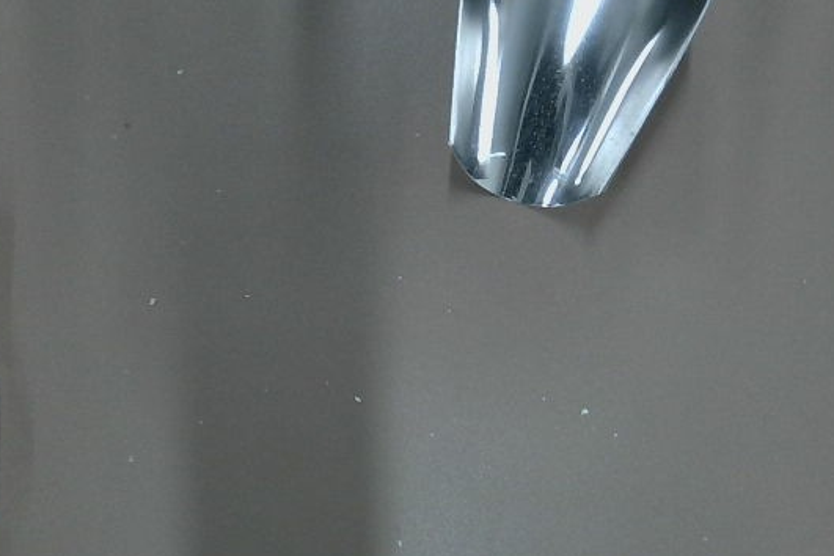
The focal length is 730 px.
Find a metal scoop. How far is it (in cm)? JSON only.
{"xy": [586, 52], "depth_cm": 29.0}
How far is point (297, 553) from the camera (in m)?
0.335
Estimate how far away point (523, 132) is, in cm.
30.0
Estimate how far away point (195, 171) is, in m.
0.325
